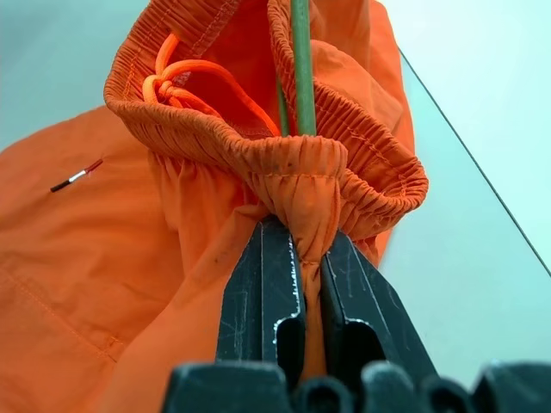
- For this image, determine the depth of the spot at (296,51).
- about 86 mm
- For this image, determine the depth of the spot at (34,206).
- about 193 mm
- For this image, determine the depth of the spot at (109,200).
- about 197 mm
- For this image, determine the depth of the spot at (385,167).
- about 104 mm
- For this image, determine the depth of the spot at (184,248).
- about 130 mm
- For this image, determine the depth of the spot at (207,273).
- about 107 mm
